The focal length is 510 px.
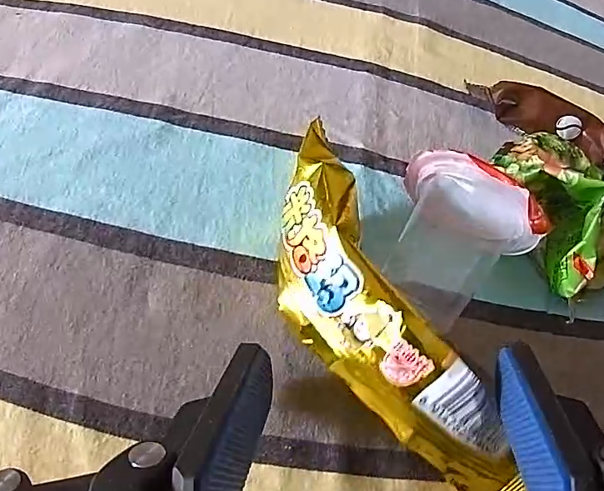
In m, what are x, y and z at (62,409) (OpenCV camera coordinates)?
(-0.063, 0.042, 0.119)

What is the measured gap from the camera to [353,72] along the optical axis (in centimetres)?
20.6

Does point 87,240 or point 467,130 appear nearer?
point 87,240

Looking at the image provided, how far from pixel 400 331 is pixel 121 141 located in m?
0.113

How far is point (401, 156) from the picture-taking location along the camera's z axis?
18.5cm

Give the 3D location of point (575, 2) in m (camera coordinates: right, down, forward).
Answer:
(0.195, -0.180, 0.306)

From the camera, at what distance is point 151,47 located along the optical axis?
0.628ft

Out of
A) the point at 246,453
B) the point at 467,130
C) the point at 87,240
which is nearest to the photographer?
the point at 246,453

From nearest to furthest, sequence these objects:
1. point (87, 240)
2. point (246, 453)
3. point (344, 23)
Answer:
point (246, 453) → point (87, 240) → point (344, 23)

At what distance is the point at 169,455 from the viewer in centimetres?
8.1

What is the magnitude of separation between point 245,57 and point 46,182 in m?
0.094

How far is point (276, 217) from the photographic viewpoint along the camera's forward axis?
0.161m

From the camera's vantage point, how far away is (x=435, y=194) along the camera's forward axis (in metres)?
0.141

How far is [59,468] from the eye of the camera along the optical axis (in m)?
0.110

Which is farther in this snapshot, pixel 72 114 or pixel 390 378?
pixel 72 114

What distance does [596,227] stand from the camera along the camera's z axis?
135 mm

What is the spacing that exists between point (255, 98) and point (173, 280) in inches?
3.14

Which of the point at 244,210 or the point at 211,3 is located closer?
the point at 244,210

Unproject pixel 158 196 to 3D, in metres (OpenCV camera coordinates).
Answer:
(-0.045, -0.015, 0.157)

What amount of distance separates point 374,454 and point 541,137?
0.115m

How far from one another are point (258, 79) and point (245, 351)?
11.7cm

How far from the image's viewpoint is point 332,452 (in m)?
0.126

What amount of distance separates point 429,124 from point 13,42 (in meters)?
0.180
